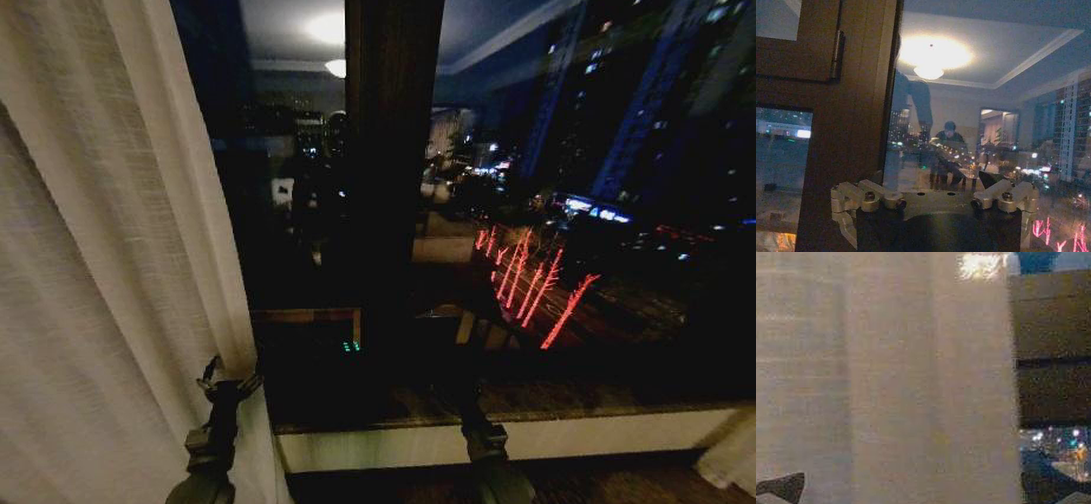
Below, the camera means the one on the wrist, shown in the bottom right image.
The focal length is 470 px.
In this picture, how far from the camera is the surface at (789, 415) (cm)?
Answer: 23.1
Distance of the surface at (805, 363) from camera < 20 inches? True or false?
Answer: true
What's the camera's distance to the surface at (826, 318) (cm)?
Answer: 23.5
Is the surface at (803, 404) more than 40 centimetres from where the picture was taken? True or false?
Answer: false
